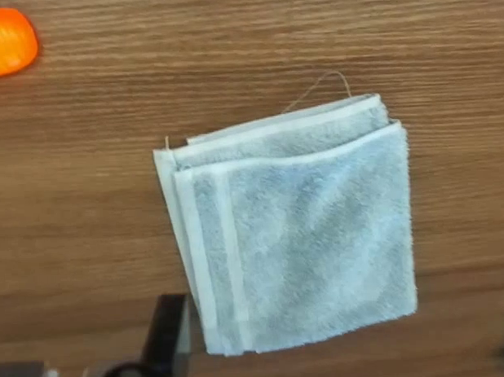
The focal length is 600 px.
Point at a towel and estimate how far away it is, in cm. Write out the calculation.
Position in the image: (310, 242)
Endpoints: (181, 257), (409, 200)
Apparent size = √((409 - 181)² + (257 - 200)²) = 235 px
Actual size ≈ 18.1 cm
Depth = focal length · actual size / apparent size = 600 · 18.1 / 235 = 46.2 cm
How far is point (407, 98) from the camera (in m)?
0.441
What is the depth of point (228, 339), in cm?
48.8
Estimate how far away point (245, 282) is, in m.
0.469
